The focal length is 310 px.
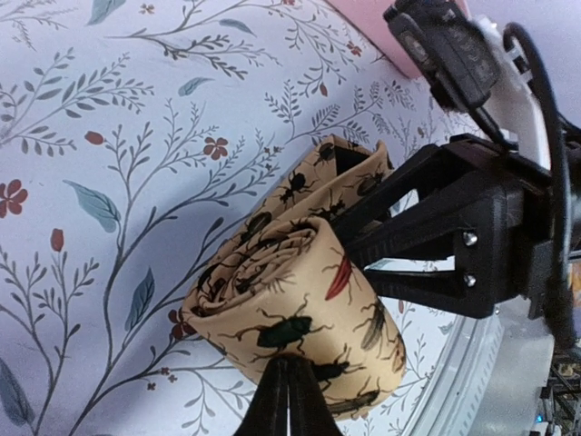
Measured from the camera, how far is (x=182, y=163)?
5.68 inches

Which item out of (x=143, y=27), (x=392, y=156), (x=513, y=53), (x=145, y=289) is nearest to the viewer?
(x=513, y=53)

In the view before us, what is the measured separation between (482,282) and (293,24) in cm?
22.0

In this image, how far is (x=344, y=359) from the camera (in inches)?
3.38

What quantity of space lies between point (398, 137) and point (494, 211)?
0.570 ft

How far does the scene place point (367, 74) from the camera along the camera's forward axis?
253 millimetres

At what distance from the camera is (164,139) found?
0.141 metres

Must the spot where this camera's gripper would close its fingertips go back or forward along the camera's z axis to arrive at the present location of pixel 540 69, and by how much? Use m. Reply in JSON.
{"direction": "back", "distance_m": 0.018}

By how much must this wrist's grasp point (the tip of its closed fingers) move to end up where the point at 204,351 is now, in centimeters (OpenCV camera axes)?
(-3.9, 1.2, 3.7)

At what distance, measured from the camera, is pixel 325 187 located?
0.548 feet

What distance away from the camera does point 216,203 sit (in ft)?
0.494

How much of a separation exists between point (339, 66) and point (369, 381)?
226mm

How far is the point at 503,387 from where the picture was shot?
1.014ft

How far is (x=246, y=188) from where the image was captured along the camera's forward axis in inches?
6.36

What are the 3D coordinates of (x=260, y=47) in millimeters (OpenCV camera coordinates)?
(-19, -112, 189)

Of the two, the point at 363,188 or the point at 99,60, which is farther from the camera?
the point at 363,188

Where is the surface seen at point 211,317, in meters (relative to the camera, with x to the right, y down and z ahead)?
(-0.024, 0.033, 0.092)

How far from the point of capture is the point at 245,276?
104 millimetres

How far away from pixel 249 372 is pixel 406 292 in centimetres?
7.7

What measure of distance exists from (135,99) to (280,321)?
12.6cm

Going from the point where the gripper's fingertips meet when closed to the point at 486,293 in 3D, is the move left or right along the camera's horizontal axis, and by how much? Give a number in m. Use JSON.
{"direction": "right", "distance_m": 0.085}

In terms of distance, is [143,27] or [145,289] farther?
[143,27]

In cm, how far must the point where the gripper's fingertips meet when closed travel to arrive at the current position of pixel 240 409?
6.4

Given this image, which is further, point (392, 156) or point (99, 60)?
point (392, 156)

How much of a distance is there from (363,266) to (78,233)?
12.4 cm

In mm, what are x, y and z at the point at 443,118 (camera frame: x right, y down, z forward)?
(186, -113, 327)

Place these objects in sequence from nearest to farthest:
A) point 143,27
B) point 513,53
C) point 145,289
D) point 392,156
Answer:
point 513,53, point 145,289, point 143,27, point 392,156
